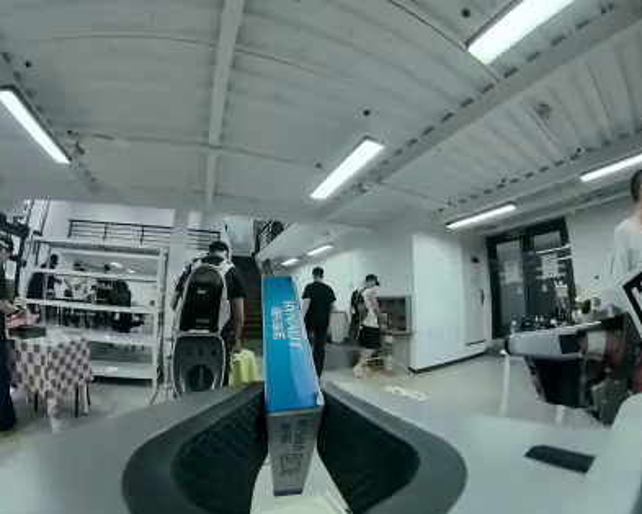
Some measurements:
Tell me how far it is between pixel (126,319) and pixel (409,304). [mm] 4730 mm
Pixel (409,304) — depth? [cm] 401.8 cm
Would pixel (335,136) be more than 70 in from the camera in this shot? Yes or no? yes
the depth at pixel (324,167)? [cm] 303.3 cm
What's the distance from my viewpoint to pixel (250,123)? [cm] 216.3 cm
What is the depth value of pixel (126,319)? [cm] 326.7 cm
